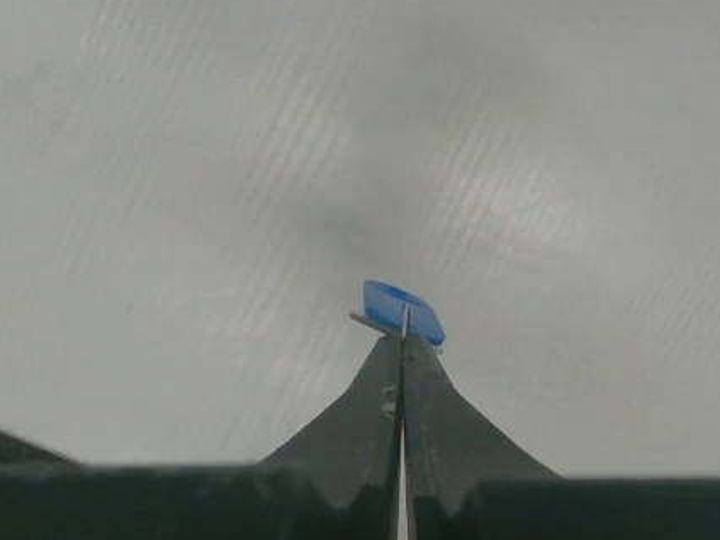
How far does the camera sit from the point at [12, 226]? Report lengths in cm. No need to be exact. 26 cm
What depth does the camera see the point at [527, 51] at? Report lengths in cm. No need to be exact. 24 cm
how far away is the point at [277, 80] from the point at [189, 245]
Report lengths in cm. No need to be exact. 7 cm
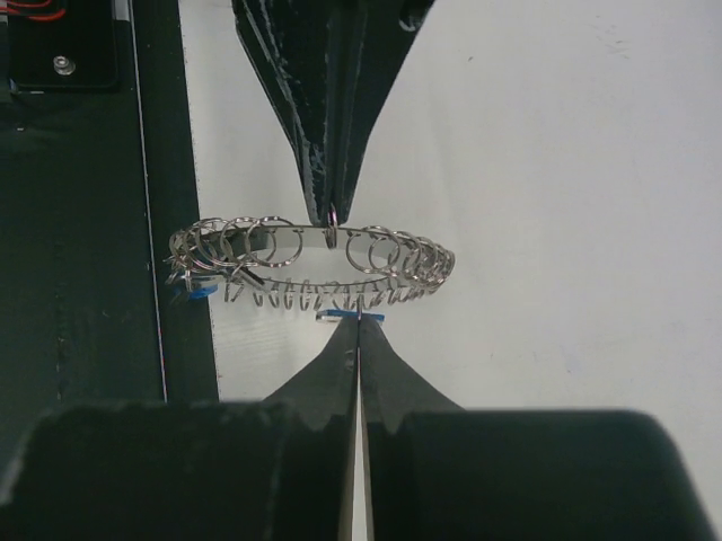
How far does the camera sit from the point at [592, 152]? Report lengths in cm. No need to be exact. 45 cm
What depth does the camera see the point at [258, 384] at? Report lengths in cm. No need to be exact. 32 cm
how far away is the point at [538, 352] from the point at [119, 363]
Report lengths in cm. No need to be exact. 34 cm
